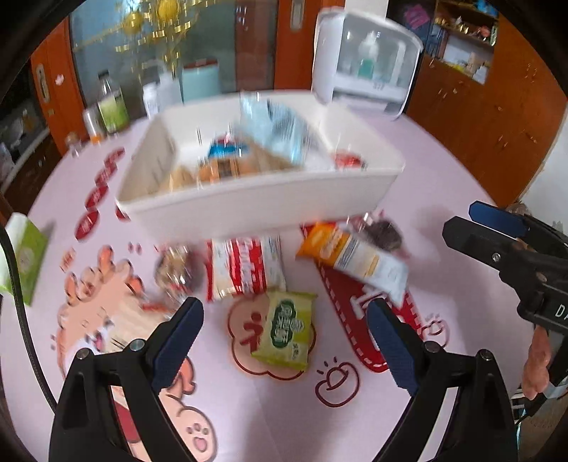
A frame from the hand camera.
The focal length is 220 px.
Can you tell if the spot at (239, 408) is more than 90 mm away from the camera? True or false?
True

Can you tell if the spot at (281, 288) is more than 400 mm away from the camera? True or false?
False

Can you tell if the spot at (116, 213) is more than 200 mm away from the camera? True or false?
True

